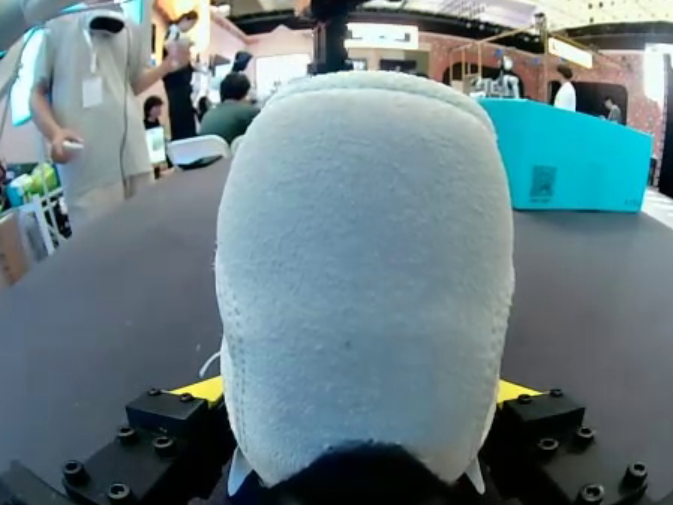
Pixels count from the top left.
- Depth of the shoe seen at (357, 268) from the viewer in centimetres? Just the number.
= 5.4
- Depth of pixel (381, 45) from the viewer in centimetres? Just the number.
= 556.7
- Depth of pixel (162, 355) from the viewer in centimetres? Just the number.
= 16.0
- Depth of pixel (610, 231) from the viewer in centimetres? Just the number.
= 28.7
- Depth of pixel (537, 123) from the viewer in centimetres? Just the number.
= 30.0
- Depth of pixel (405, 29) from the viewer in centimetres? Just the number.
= 535.2
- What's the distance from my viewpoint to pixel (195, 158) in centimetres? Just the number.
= 161.1
